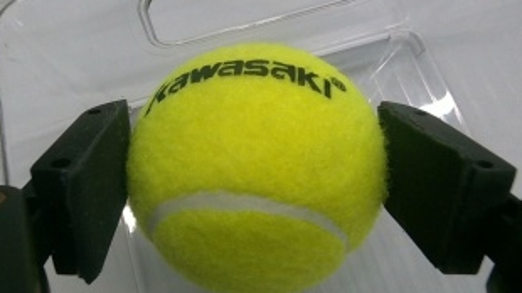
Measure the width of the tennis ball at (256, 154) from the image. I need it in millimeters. 65
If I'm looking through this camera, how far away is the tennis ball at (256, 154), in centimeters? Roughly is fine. 8
